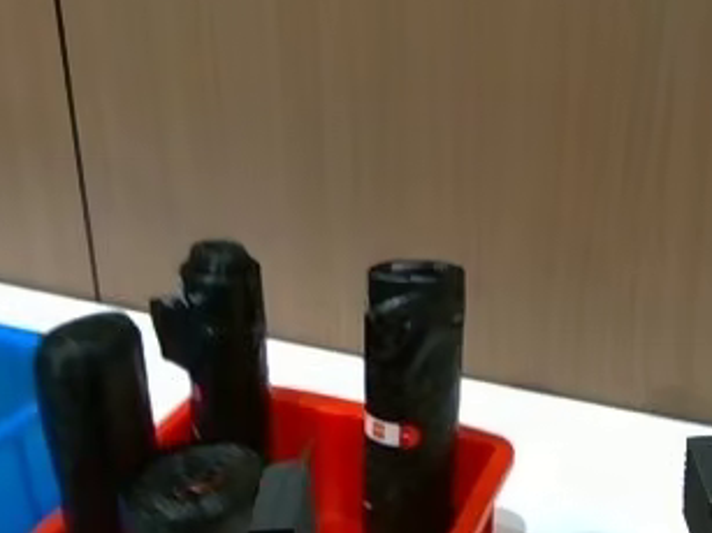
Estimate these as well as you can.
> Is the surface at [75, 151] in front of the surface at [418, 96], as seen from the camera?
no
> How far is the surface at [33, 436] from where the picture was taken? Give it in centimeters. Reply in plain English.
About 50.9 cm.
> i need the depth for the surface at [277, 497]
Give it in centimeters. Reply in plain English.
About 15.6 cm from the camera.
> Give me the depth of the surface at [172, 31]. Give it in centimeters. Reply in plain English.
I'd estimate 64.4 cm.
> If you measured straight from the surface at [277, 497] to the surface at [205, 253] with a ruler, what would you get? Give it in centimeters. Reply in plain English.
Around 30.7 cm, point to point.
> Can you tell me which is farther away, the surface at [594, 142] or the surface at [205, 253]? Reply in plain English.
Farther: the surface at [594, 142]
